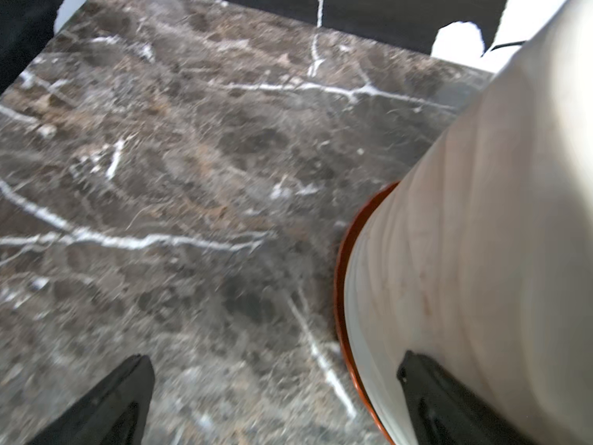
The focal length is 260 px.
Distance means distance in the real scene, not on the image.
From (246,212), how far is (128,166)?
0.374 feet

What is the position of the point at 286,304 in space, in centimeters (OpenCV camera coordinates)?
(-0.9, 5.9, 20.4)

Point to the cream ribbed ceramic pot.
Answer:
[495, 253]

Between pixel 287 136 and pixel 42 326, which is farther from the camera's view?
pixel 287 136

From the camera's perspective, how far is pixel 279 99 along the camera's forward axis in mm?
282

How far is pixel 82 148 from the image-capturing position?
0.22 m

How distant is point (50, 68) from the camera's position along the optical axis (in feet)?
0.82

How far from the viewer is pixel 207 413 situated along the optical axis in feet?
0.56

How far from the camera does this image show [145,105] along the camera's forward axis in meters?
0.25

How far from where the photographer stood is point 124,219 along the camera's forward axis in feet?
0.68

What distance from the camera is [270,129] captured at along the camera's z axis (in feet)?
0.87

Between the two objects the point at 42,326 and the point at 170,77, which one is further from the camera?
the point at 170,77

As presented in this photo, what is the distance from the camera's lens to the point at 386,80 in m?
0.32

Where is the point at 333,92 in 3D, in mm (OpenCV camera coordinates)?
(41, -139, 299)

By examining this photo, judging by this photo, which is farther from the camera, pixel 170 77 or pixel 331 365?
pixel 170 77

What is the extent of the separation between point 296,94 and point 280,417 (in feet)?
0.91

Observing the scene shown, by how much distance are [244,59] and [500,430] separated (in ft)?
1.11

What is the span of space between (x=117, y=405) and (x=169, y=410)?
0.377ft
